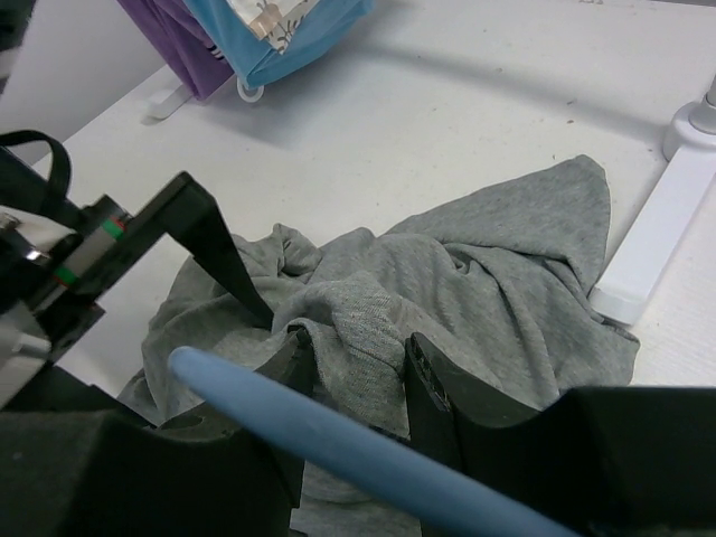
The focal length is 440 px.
- distance camera to the spot at pixel x=314, y=187: 0.417 metres
- the spot at pixel x=616, y=210 depth value: 0.323 metres
- camera depth of the spot at pixel x=242, y=292: 0.231 metres
- the spot at pixel x=340, y=161 depth from viewpoint: 0.428 metres
